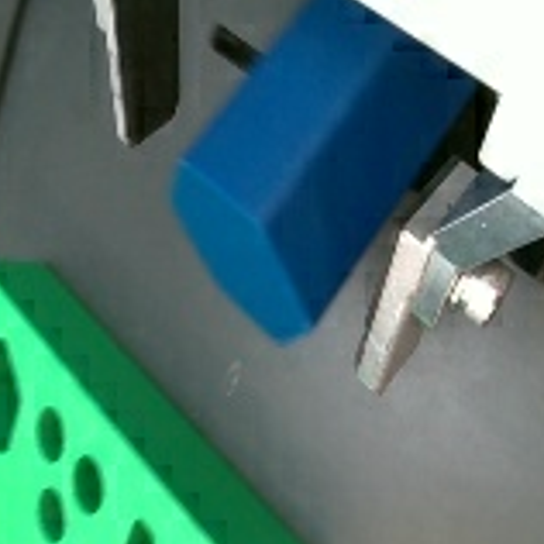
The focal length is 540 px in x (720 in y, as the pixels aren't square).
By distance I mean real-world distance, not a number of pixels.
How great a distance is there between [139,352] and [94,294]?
44 mm

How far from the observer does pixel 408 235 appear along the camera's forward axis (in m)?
0.113

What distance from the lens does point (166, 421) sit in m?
0.273

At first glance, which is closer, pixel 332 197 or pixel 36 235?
pixel 332 197

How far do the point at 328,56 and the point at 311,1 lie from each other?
0.055 ft

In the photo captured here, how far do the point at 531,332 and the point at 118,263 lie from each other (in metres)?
0.213

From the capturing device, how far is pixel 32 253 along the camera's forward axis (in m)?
0.347

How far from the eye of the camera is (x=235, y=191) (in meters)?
0.122

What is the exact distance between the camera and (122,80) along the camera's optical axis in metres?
0.147

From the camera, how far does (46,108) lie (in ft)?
1.125

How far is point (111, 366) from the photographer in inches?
11.26

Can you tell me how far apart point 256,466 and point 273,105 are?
16.8 cm

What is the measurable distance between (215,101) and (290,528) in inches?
6.51

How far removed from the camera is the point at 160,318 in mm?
295

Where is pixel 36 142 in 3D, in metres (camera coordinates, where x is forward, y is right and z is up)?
(0.347, -0.155, 0.064)

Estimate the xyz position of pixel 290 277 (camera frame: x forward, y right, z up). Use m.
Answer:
(0.126, 0.004, -0.001)

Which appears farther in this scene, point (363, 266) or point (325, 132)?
point (363, 266)

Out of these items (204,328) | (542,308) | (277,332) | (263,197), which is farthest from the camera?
(204,328)

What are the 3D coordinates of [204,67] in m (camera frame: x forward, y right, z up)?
(0.286, -0.036, 0.080)

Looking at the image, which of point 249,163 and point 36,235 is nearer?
point 249,163

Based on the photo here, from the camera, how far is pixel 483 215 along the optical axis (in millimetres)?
103

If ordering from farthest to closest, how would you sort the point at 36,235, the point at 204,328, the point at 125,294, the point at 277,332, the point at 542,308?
1. the point at 36,235
2. the point at 125,294
3. the point at 204,328
4. the point at 542,308
5. the point at 277,332

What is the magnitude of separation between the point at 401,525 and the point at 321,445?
0.043m
